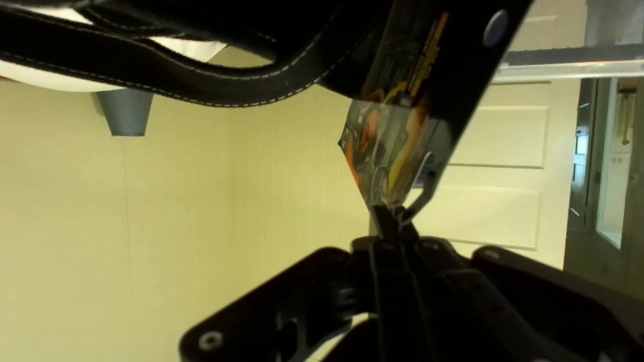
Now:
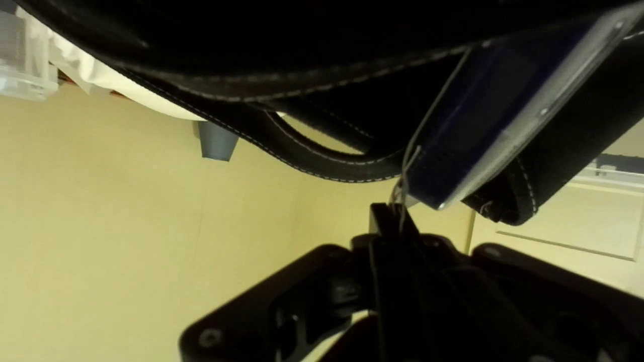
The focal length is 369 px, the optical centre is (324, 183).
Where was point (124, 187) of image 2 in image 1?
[24, 183]
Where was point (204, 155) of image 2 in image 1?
[114, 133]
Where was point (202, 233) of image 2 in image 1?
[131, 218]
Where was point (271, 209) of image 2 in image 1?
[204, 180]
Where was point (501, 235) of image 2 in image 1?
hidden
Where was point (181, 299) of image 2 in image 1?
[124, 289]
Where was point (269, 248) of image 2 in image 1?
[210, 220]
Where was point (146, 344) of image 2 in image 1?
[94, 342]
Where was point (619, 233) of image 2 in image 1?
[528, 146]
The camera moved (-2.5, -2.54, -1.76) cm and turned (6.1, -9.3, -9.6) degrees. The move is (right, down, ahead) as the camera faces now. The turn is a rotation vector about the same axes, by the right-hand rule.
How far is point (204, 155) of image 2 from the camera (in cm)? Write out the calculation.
Same point in image 1: (114, 133)
Lens distortion: small
Without the rotation = (114, 133) rotated by (-6.1, 9.3, 9.6) degrees = (196, 148)
Parallax in x = 196 − 204 = -8 px, too small to triangulate
Depth ≈ 153.2 cm
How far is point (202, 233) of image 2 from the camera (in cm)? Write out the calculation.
Same point in image 1: (131, 218)
Lens distortion: small
Without the rotation = (131, 218) rotated by (-6.1, 9.3, 9.6) degrees = (194, 228)
Parallax in x = 194 − 202 = -8 px, too small to triangulate
Depth ≈ 163.3 cm
